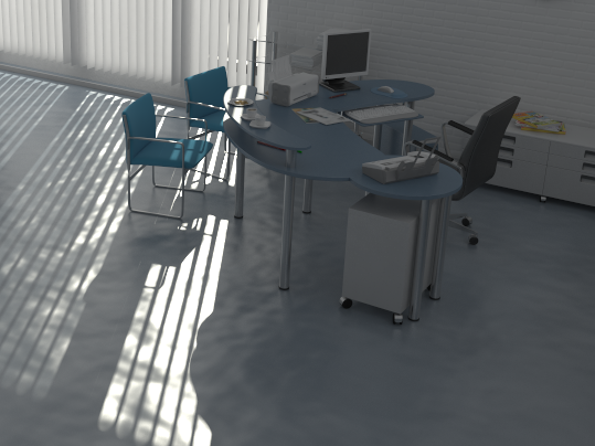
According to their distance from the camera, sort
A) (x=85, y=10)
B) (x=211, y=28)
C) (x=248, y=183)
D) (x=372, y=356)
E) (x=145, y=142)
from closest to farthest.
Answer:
(x=372, y=356)
(x=145, y=142)
(x=248, y=183)
(x=211, y=28)
(x=85, y=10)

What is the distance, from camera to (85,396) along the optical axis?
461 cm

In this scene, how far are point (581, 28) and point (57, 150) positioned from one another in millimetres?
4036

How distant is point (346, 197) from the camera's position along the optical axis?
7.11 meters

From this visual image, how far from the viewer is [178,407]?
15.0 feet

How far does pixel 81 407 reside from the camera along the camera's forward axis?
4.53 meters

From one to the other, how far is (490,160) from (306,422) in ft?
8.31

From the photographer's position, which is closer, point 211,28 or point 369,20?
point 369,20

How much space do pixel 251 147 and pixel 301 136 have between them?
387 mm

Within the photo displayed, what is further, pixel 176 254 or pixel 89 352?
pixel 176 254

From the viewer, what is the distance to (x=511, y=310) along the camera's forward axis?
569cm

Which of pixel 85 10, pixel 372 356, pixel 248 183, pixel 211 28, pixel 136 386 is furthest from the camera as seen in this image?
pixel 85 10

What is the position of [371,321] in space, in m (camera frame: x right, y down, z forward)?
(0.40, 0.54, 5.46)

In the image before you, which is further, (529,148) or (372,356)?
(529,148)

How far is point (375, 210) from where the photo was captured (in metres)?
5.34

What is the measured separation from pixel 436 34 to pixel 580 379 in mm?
3400

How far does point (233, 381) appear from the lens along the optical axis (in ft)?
15.8

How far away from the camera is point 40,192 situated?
270 inches

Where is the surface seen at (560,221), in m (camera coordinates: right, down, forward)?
(1.78, -0.02, 6.92)

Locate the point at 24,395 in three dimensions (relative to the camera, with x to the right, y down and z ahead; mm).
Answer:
(-1290, 820, 4580)

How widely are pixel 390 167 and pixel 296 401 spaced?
137 cm

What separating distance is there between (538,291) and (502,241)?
27.6 inches

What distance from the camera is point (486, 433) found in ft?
15.1
